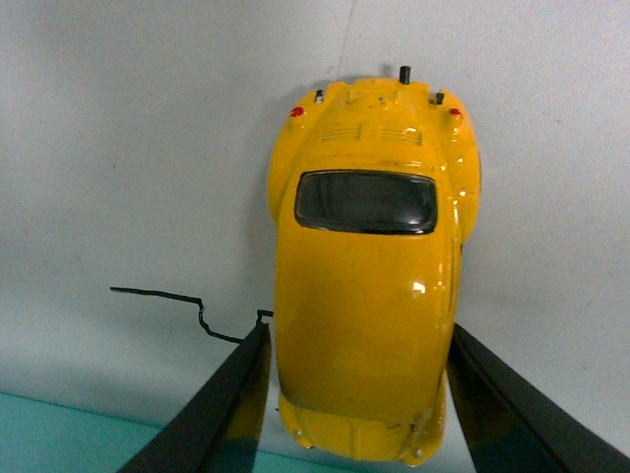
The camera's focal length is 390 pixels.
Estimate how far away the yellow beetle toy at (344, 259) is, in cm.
7.8
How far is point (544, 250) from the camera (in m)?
0.10
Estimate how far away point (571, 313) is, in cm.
10.9
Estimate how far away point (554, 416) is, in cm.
6.7
